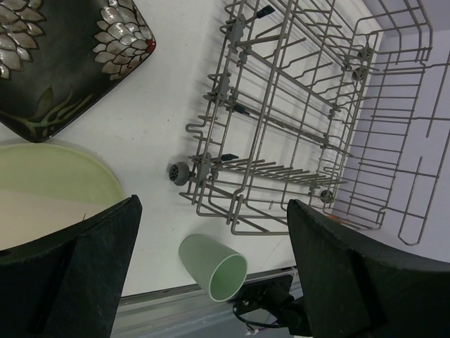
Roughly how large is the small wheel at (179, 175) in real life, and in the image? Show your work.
Real size ≈ 3.4 cm
Opposite edges: (179, 162), (179, 185)
Apparent size = 185 - 162 = 23 px
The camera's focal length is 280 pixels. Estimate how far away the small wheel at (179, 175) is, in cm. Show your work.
Depth = focal length · real size / apparent size = 280 · 3.4 / 23 = 41.4 cm
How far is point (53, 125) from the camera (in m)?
0.295
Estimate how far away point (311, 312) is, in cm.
10.9
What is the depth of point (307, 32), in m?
0.546
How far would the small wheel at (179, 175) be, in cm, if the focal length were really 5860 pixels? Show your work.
Depth = focal length · real size / apparent size = 5860 · 3.4 / 23 = 866.3 cm
